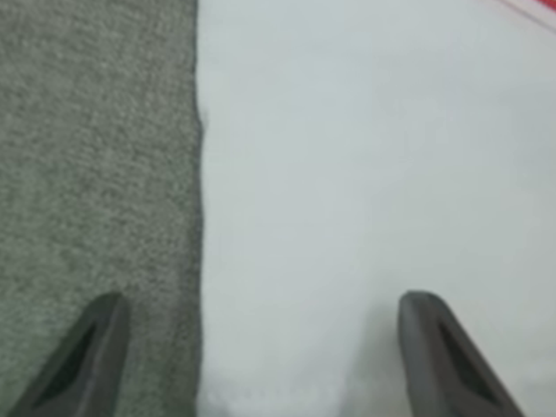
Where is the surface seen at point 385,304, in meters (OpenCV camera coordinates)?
(0.018, 0.017, 0.118)

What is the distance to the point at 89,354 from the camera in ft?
0.290

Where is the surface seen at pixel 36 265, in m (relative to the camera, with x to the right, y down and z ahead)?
(-0.035, 0.008, 0.096)

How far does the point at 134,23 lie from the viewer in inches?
4.23

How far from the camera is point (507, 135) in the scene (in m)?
0.134

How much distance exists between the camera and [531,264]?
12.9 centimetres

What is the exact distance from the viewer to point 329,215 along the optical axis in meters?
0.118

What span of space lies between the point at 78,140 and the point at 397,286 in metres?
0.059

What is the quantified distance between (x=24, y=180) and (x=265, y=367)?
0.149 ft

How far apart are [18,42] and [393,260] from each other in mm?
70

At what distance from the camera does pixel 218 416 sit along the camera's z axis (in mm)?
103

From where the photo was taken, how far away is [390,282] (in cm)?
12.0

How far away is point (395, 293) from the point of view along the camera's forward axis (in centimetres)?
11.9

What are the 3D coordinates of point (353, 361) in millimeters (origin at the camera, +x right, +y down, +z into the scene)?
(12, 25, 110)

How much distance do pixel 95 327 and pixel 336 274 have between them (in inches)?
1.65

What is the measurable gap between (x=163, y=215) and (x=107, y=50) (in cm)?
2.7

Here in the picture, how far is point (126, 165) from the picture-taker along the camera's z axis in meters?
0.105
